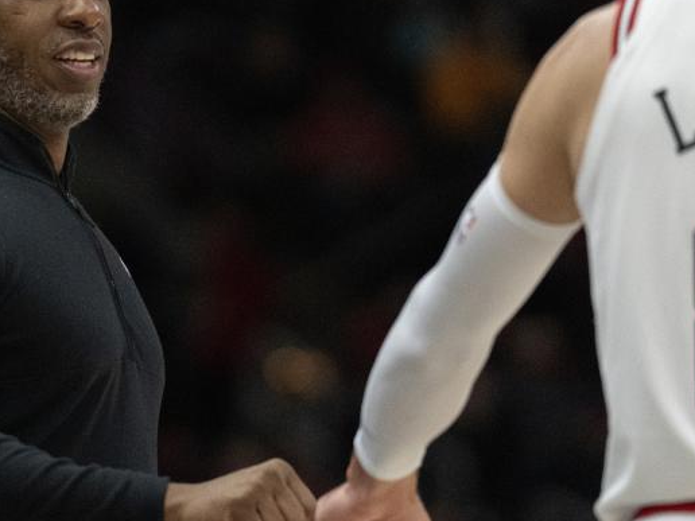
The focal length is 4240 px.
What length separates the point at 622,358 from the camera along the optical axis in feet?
23.1

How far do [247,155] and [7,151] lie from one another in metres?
24.4

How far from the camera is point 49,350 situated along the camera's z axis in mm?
7698

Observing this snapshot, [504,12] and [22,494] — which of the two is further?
[504,12]

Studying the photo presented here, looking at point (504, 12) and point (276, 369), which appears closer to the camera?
point (276, 369)

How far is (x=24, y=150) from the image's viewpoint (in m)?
8.23

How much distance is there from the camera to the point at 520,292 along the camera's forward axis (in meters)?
7.73

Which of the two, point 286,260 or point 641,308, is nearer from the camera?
point 641,308

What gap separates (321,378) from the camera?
2851 cm

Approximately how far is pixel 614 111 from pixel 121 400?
4.72 feet

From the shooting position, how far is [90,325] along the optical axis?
785 cm

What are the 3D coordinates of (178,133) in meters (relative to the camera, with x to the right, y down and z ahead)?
(-1.31, -0.98, 32.73)

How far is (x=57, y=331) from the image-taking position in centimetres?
772

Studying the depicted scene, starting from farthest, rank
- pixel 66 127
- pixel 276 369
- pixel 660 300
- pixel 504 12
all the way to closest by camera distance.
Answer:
pixel 504 12 > pixel 276 369 > pixel 66 127 > pixel 660 300

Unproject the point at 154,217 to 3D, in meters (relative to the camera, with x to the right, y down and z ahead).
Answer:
(-1.47, -0.33, 32.27)

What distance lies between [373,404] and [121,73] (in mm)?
25021

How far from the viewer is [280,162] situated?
3215 centimetres

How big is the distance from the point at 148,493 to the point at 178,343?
22.5m

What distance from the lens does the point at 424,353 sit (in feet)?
25.8

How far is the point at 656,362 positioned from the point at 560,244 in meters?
0.79

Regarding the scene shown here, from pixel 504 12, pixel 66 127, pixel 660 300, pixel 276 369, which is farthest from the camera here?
pixel 504 12

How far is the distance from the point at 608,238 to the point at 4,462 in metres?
1.07

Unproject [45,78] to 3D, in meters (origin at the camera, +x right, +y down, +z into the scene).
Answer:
(-0.59, -0.35, 8.23)
